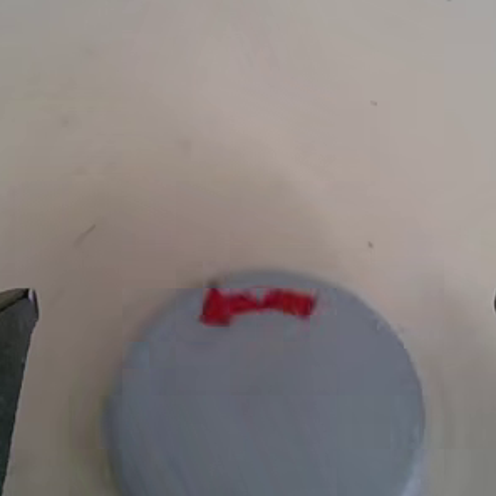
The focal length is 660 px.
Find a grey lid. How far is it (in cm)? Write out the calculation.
Position in the image: (265, 433)
Edges: (106, 433), (423, 433)
Size in the image = 423 − 106 = 317 px
Physical size ≈ 4.6 cm
Depth = focal length × physical size ÷ size in the image = 660 × 4.6 ÷ 317 = 9.6 cm
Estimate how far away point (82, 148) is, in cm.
16.8
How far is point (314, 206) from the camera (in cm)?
14.4
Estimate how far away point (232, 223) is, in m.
0.141
